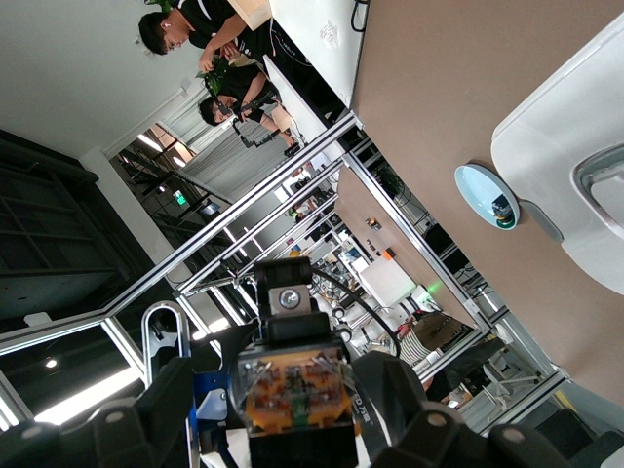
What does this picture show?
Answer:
It is a tilted view of an indoor workspace with metal framing, a brown tabletop holding a light blue bowl beside a white object, two people in dark shirts in the background, and dark robot parts along the bottom edge.
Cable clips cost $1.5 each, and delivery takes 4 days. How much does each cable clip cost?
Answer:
Each cable clip costs $1.5.
Would you say the surface at (378, 79) or the spot seen at (292, 389) is farther from the camera?
Answer:
The surface at (378, 79).
Estimate the true distance between the surface at (378, 79) and the spot seen at (292, 389). A rough figure will do. Write numbers in words.
Answer:
Nine hundred seventy millimetres.
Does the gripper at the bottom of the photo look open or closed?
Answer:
Hard to tell
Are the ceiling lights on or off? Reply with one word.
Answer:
On
how about the surface at (527, 179), is it farther than 880 millimetres from the camera
True or false?
Answer:
False.
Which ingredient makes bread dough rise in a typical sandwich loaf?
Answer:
Yeast
